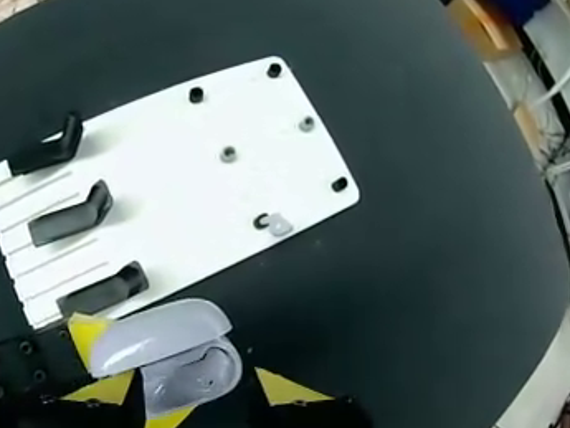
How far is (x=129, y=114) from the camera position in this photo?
26.1 cm

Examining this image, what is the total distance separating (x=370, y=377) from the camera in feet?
0.97

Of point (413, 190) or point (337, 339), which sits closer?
point (337, 339)

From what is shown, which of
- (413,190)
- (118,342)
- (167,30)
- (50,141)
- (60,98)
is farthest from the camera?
(413,190)

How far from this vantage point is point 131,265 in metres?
0.21

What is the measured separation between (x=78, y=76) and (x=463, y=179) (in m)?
0.43

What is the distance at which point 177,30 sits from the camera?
30.3 cm

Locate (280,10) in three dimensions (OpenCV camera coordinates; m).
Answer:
(0.007, -0.230, 0.350)

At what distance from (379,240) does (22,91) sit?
1.192 feet

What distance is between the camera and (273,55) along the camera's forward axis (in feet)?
1.08

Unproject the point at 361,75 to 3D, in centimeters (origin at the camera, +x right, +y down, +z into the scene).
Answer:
(9.0, -15.2, 36.2)

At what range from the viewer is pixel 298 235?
0.29m

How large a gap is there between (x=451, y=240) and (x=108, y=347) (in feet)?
1.18

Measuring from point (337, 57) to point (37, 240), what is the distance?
0.34 m

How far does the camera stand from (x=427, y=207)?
35.2 cm

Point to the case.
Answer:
(177, 357)

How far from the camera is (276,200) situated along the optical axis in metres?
0.29

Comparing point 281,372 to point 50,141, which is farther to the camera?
point 281,372
